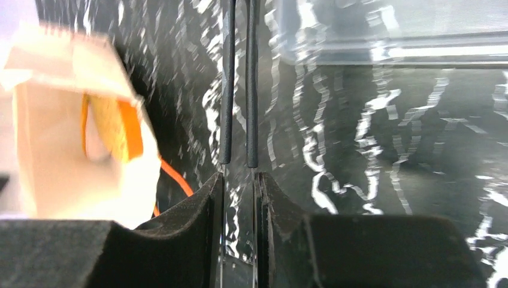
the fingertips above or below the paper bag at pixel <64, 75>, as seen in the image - below
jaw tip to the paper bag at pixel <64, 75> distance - 26.1 cm
